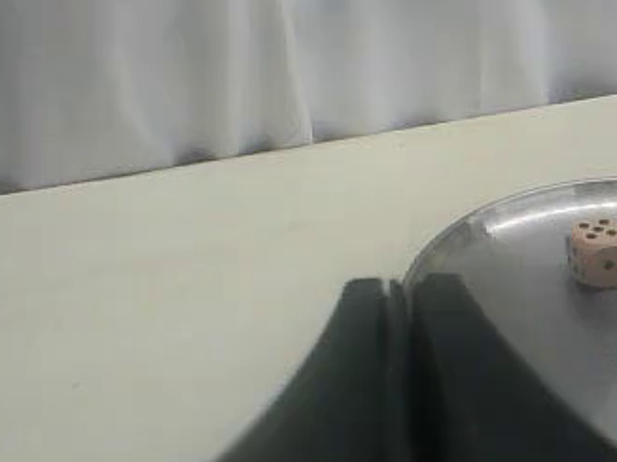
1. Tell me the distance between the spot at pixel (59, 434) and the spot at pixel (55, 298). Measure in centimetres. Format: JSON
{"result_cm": 12.3}
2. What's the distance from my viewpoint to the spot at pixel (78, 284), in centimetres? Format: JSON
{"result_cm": 57.0}
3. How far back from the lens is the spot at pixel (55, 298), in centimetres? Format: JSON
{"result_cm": 56.1}
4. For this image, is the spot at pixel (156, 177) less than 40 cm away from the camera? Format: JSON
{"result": false}
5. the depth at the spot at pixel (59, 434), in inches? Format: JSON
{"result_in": 17.9}
